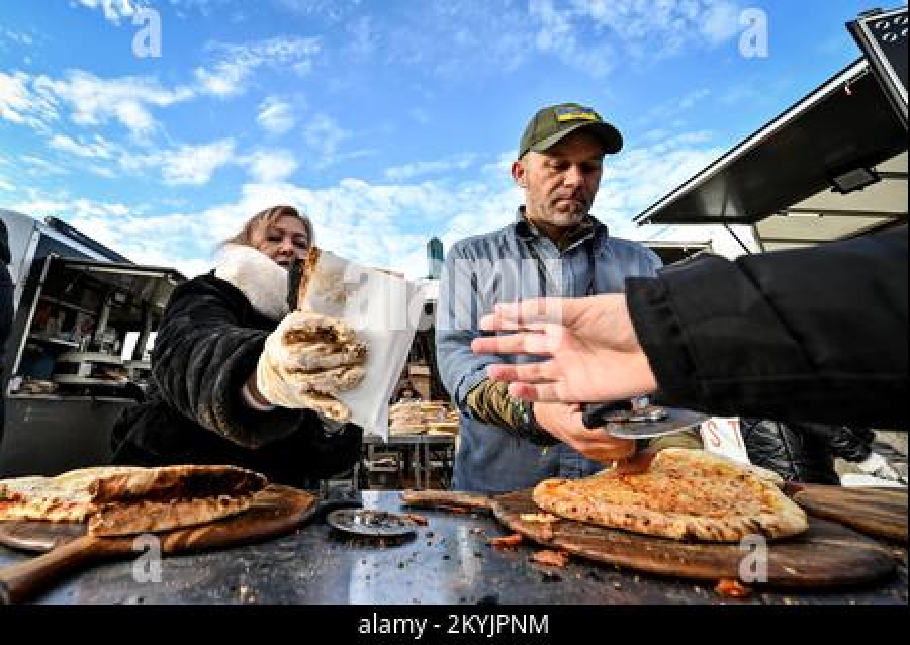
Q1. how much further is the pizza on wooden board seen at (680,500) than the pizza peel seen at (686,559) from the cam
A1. 14.9 cm

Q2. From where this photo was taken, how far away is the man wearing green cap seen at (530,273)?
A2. 96.3 cm

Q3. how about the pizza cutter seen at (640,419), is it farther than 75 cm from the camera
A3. No

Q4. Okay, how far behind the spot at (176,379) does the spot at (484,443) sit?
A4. 26.8 cm

